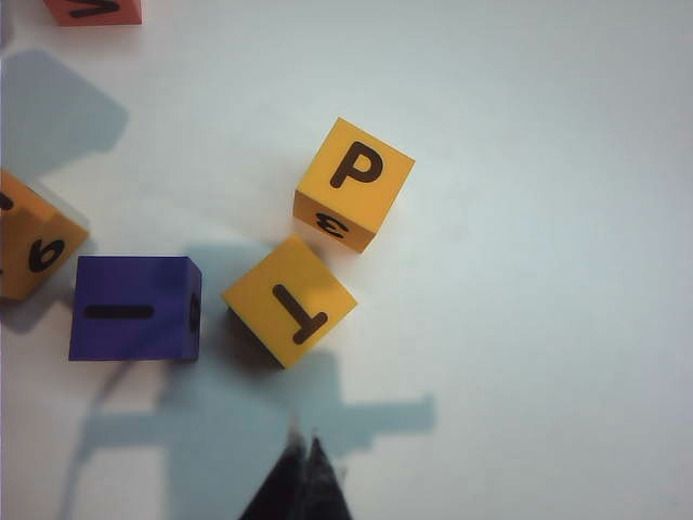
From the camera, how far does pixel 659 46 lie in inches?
15.17

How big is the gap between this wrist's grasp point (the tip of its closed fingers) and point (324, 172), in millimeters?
192

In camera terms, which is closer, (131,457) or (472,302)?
(131,457)

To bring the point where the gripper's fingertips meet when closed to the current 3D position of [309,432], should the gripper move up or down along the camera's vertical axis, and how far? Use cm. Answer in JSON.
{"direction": "down", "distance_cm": 6.4}

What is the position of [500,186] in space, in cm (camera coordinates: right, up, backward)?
(10.2, 4.9, -33.9)

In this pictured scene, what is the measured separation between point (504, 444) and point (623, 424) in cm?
8.3

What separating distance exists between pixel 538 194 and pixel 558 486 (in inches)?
7.42

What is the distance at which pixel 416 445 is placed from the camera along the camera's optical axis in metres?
0.295

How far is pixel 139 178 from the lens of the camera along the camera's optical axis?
30.1cm

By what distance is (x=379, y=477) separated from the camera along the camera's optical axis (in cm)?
28.8

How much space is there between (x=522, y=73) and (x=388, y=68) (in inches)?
3.94

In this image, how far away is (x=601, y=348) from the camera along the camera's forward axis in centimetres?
32.6

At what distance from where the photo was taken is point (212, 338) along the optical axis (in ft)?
0.949

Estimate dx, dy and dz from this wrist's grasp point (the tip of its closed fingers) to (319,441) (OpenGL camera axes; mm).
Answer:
(-10, -69, -191)

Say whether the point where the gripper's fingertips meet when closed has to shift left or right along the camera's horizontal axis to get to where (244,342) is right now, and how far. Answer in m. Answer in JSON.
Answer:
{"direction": "left", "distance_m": 0.055}

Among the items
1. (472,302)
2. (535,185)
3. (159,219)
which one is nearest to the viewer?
(159,219)

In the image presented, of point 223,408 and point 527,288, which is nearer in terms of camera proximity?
point 223,408

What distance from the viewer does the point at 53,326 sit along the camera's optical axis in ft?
0.908

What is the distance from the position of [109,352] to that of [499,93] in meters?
0.298

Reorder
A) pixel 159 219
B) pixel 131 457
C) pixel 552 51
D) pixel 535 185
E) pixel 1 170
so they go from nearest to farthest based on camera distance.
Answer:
pixel 1 170, pixel 131 457, pixel 159 219, pixel 535 185, pixel 552 51

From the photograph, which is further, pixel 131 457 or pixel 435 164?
pixel 435 164

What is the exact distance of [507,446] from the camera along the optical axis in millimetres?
304

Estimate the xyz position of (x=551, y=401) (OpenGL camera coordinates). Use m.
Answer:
(0.126, -0.091, -0.314)

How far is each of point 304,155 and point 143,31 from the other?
0.430 feet

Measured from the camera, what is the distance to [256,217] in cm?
30.8

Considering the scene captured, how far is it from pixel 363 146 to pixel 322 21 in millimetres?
126

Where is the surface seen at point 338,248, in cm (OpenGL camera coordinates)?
(-0.9, 0.6, -31.2)
